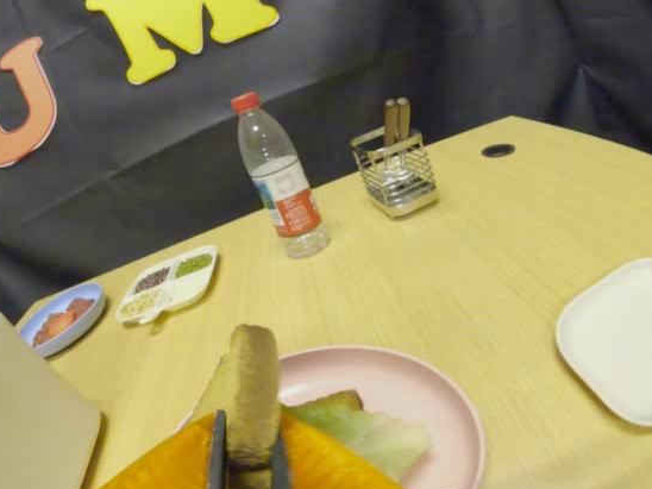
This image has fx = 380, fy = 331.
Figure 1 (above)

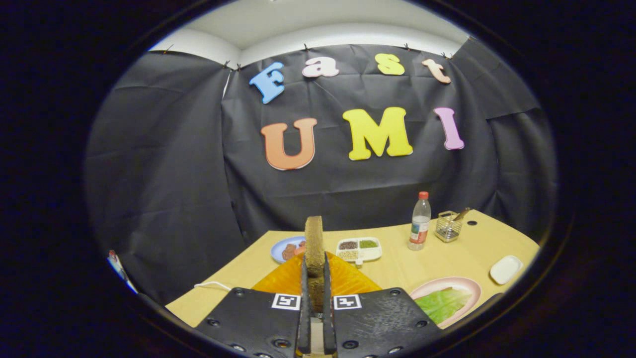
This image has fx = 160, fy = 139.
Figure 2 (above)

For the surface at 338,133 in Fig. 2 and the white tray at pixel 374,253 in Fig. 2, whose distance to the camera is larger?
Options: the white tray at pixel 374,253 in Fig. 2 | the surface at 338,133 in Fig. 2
the surface at 338,133 in Fig. 2
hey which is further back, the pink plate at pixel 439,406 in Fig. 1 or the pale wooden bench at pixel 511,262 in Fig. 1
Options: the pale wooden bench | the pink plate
the pale wooden bench
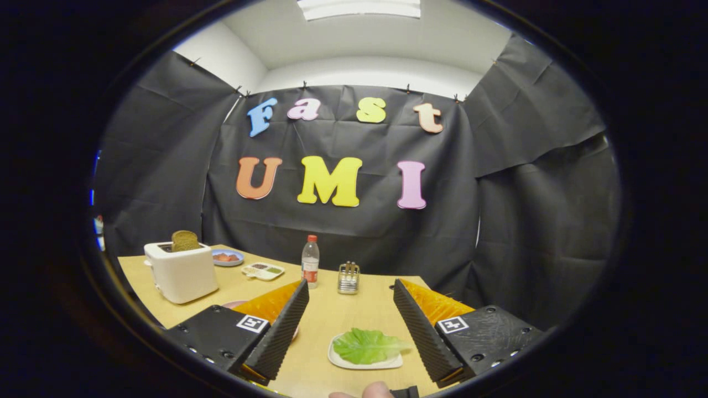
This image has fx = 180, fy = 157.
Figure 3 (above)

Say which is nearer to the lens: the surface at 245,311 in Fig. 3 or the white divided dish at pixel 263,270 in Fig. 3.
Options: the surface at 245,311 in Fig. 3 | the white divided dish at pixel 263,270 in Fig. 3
the surface at 245,311 in Fig. 3
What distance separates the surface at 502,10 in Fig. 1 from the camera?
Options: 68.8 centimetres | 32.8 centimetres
68.8 centimetres
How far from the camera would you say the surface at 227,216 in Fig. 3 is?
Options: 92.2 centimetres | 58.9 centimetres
92.2 centimetres
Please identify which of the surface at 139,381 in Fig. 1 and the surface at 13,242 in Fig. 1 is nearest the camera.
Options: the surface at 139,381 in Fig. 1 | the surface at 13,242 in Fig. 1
the surface at 139,381 in Fig. 1
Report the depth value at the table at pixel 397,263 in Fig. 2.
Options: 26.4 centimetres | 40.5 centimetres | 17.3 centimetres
40.5 centimetres
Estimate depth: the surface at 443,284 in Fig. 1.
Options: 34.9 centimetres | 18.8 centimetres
34.9 centimetres
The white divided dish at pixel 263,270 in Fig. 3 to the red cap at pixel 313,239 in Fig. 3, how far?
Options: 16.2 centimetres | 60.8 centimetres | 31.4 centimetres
31.4 centimetres
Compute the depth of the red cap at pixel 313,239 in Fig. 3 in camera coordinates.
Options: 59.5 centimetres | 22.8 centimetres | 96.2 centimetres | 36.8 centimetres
59.5 centimetres
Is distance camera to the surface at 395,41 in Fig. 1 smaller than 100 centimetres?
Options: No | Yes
Yes
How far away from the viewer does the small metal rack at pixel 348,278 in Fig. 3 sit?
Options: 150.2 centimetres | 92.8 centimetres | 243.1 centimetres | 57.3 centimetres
57.3 centimetres
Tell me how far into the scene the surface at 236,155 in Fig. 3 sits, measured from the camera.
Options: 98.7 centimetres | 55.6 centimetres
98.7 centimetres
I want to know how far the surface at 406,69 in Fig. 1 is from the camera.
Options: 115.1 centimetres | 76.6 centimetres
76.6 centimetres
